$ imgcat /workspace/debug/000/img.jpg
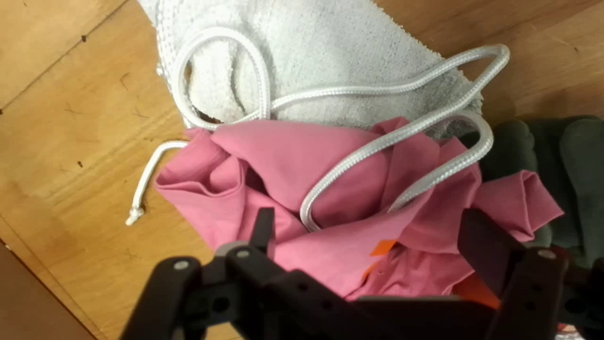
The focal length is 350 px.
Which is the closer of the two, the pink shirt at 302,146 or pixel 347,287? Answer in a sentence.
That's the pink shirt at 302,146.
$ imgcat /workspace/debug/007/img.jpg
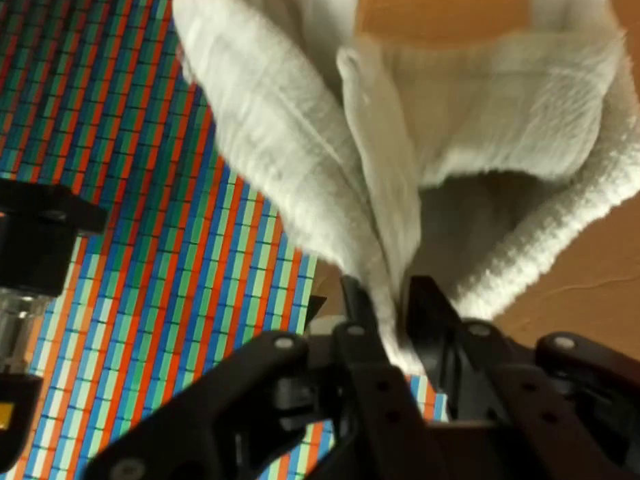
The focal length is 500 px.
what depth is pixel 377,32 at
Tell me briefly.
Depth: 39.5 cm.
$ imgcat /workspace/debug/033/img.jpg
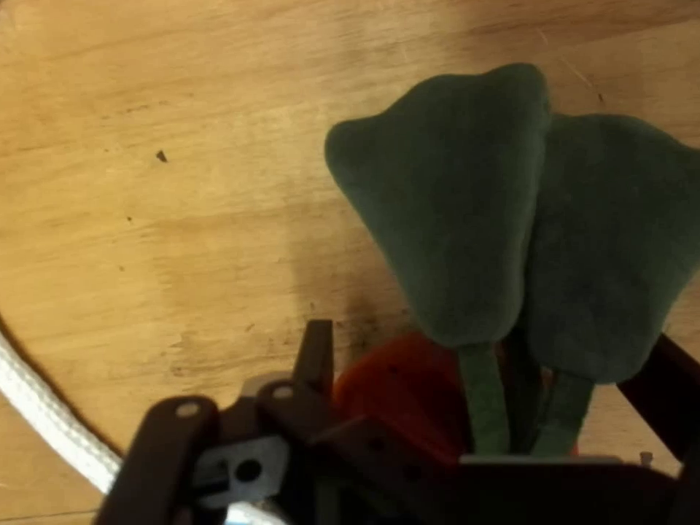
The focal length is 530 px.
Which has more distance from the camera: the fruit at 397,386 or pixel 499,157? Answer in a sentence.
That would be the fruit at 397,386.
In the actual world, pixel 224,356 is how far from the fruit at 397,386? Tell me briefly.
Close to 8.9 cm.
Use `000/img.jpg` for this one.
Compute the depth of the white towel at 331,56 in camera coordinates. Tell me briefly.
Around 21.3 cm.
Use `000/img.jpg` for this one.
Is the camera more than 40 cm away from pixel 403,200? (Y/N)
N.
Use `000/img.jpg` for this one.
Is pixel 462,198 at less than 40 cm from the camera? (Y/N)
Y.
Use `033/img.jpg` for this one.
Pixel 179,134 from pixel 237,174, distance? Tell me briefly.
Somewhere around 2.6 cm.
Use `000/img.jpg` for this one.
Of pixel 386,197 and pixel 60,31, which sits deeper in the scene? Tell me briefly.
Pixel 60,31, I'd say.
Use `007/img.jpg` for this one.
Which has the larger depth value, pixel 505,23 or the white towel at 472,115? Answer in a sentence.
It's pixel 505,23.
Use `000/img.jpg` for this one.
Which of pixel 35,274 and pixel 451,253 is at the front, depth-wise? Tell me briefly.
Pixel 451,253.
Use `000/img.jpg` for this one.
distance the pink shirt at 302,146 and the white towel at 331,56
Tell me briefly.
approx 6.1 cm
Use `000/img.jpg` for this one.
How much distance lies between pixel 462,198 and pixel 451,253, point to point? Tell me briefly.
About 3.8 cm apart.
